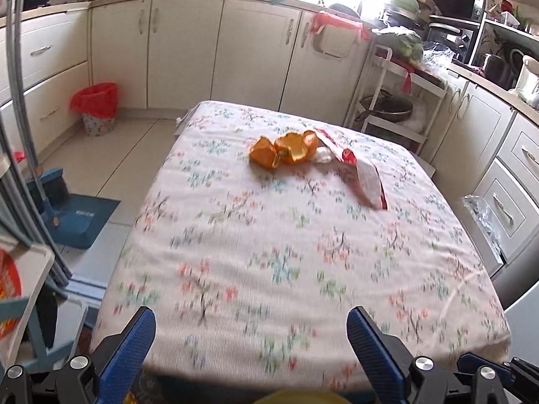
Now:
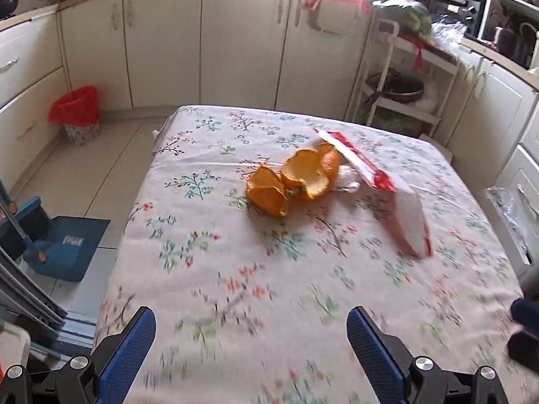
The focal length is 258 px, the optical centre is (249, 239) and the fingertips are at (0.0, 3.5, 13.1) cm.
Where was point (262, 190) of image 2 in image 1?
[261, 150]
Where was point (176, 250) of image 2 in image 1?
[199, 178]
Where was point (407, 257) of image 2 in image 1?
[366, 207]
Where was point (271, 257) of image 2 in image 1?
[263, 189]
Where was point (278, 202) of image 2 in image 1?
[271, 158]
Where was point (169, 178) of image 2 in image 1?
[196, 141]
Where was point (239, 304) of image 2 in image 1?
[241, 208]
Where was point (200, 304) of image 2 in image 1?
[214, 206]
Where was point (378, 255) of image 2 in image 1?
[341, 200]
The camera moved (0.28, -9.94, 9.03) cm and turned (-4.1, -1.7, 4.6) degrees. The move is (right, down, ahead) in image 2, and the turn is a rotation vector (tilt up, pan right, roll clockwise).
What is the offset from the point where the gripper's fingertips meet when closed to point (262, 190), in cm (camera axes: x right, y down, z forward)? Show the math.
Same point in image 1: (261, 150)
Lens distortion: too large to triangulate
Estimated depth: about 22.9 cm
Right of the camera = (x - centre x) * depth / focal length = (262 - 249) * 22.9 / 258 = 1.2 cm
Down from the camera = (y - centre y) * depth / focal length = (190 - 239) * 22.9 / 258 = -4.3 cm
From the fingertips = (right, down, depth) - fingertips = (1.2, -4.3, 22.9) - (0.0, 3.5, 13.1) = (1.2, -7.8, 9.8) cm
Between the fingers? no
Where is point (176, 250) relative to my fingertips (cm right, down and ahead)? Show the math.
Same point in image 1: (199, 178)
Lens distortion: small
With the camera's turn undone = (199, 178) rotated by (4.1, 1.7, -4.6) degrees = (200, 163)
Shift in y = 163 - 250 = -87 px
Pixels from centre = 163 - 239 = -76 px
Depth = (focal length * move down - pixels from centre * move ahead) / shift = (258 * (-9.94) - (-76) * 9.03) / (-87) = (-2564.52 - (-686.28)) / (-87) = -1878.24 / (-87) = 21.6 cm
Right of the camera: about -6.3 cm
Down from the camera: about 0.9 cm
From the fingertips = (right, down, depth) - fingertips = (-6.3, 0.9, 21.6) - (0.0, 3.5, 13.1) = (-6.3, -2.6, 8.5) cm
Between the fingers? no
